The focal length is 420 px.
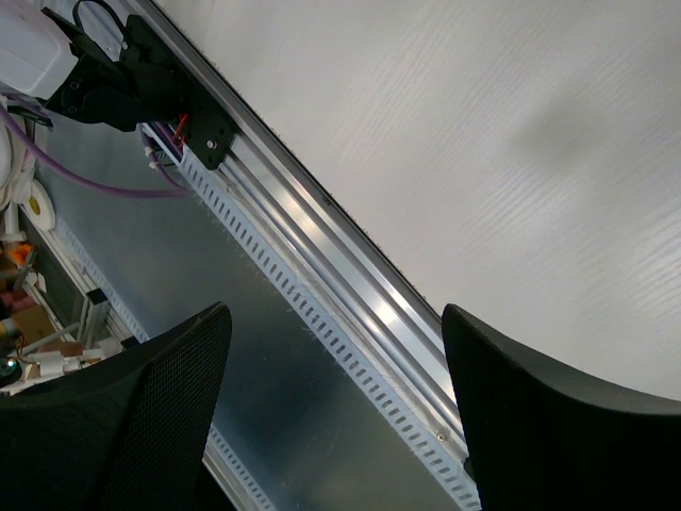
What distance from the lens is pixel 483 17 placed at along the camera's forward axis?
11.16 inches

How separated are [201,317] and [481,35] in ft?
0.907

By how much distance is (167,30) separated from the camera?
459 mm

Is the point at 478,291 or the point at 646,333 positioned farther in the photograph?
the point at 478,291

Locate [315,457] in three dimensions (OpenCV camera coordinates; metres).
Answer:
(-0.035, 0.270, 0.554)

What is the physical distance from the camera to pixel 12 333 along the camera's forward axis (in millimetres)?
3344

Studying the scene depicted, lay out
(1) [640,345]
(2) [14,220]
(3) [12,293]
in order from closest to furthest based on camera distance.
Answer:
(1) [640,345] → (2) [14,220] → (3) [12,293]

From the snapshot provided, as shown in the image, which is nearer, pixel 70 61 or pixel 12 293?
pixel 70 61

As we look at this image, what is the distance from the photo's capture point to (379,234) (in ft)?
1.275

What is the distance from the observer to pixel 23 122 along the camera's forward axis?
0.739 meters

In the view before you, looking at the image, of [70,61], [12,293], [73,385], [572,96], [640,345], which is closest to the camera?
[73,385]

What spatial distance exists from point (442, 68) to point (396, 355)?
0.870 ft

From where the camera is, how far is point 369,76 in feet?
1.130

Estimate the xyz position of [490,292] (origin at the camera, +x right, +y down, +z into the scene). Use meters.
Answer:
(0.122, 0.030, 0.343)

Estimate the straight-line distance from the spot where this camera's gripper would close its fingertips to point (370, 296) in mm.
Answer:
270

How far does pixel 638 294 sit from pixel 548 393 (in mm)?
272

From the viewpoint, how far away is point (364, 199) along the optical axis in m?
0.385

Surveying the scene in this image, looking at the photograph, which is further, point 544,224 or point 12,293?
point 12,293

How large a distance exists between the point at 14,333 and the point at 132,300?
354.5cm

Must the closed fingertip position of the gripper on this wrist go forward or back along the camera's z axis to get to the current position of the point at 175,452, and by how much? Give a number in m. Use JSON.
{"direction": "back", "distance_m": 0.055}

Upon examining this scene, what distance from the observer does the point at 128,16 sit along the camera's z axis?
48.3cm

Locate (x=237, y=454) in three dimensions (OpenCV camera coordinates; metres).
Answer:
(-0.169, 0.322, 0.672)

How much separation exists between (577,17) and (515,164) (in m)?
0.095

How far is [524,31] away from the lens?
0.893 ft

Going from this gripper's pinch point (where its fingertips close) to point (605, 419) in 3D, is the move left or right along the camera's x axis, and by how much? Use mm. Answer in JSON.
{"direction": "right", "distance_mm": 37}

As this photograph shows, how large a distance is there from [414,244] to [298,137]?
0.505 ft

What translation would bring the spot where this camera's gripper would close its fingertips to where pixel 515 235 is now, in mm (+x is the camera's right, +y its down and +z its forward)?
(135, -33, 168)
